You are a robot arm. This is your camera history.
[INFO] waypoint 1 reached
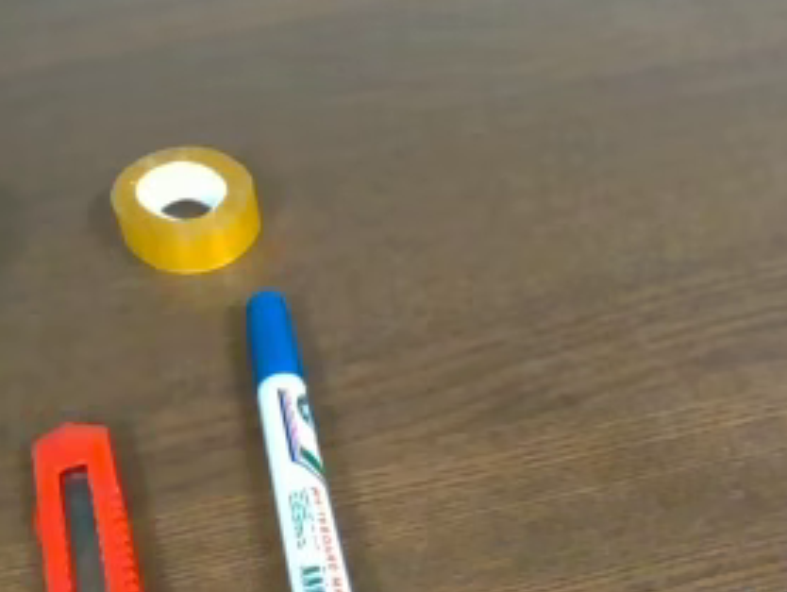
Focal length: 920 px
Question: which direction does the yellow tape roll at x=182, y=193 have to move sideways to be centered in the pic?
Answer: right

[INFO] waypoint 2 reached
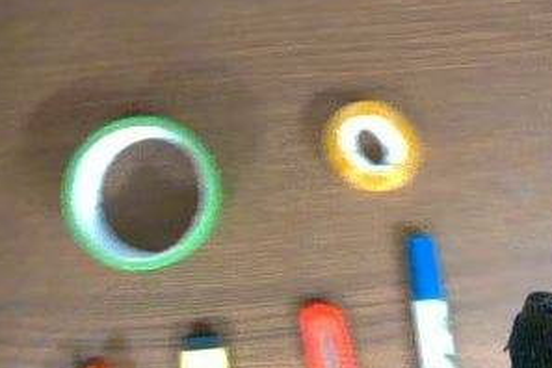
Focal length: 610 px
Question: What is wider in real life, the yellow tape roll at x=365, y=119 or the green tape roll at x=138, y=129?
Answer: the green tape roll

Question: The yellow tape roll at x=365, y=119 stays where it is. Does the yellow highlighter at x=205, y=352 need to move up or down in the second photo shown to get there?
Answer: up

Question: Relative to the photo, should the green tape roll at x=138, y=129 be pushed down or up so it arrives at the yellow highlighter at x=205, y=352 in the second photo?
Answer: down

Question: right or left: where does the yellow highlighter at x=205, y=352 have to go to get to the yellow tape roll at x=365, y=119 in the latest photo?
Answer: right

